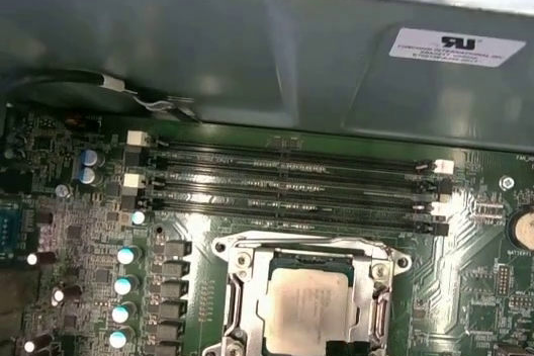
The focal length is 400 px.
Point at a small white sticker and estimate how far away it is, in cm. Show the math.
Pixel: (415, 43)
Opposite edges: (395, 41), (513, 54)
Size in pixels = sqrt((513 - 395)^2 + (54 - 41)^2) = 119 px
Real size: about 2.9 cm
Depth = focal length * real size / size in pixels = 400 * 2.9 / 119 = 9.7 cm
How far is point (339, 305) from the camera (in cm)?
19.9
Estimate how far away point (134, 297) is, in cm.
20.3
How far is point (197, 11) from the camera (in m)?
0.09
